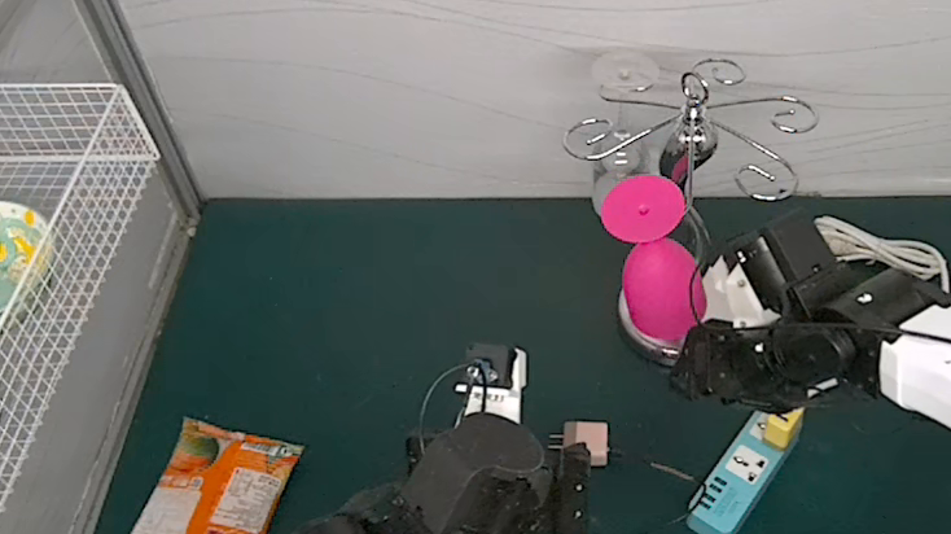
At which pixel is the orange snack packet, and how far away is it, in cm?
(214, 500), 93.5 cm
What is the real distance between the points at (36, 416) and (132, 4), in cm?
58.6
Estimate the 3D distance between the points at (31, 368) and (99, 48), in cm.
54.5
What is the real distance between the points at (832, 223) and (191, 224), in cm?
83.5
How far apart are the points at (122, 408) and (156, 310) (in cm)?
13.9
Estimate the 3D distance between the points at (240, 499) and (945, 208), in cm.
91.3
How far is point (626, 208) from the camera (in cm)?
85.2
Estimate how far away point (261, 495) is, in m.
0.944
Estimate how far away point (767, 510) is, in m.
0.963
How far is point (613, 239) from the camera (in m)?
0.837
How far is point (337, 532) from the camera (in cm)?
54.7
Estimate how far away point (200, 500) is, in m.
0.935
